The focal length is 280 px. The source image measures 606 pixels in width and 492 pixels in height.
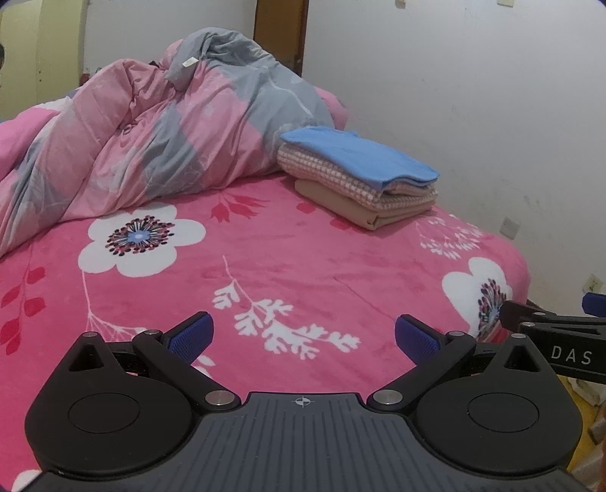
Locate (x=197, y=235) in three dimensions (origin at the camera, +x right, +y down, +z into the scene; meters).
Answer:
(-0.182, -0.025, 0.461)

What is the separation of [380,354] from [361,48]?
1.698 meters

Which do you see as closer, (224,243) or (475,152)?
(224,243)

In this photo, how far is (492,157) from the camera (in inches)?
40.23

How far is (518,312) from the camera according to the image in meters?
0.135

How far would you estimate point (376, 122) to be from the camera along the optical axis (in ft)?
4.844

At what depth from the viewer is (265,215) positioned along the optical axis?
538mm

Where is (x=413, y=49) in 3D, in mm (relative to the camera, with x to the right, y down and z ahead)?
(558, -1030, 1111)

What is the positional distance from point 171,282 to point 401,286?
1.043 feet

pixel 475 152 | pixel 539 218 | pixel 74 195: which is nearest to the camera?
pixel 74 195

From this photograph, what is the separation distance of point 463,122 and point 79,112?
1.418 metres

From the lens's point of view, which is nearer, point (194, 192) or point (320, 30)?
point (194, 192)

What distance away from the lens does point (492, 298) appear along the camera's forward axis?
1.321ft

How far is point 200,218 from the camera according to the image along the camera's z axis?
514 millimetres

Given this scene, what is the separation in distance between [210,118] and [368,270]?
45.5 centimetres

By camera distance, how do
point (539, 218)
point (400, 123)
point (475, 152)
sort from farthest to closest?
point (400, 123) → point (475, 152) → point (539, 218)

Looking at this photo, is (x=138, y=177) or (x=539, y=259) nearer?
(x=138, y=177)

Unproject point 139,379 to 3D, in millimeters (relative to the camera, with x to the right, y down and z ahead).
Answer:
(-44, 34, 62)

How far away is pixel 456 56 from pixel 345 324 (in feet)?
4.421

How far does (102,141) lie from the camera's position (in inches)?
18.84

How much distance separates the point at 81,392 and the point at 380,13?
1.811 m

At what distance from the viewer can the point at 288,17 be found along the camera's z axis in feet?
5.370

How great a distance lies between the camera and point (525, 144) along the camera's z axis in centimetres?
87.7
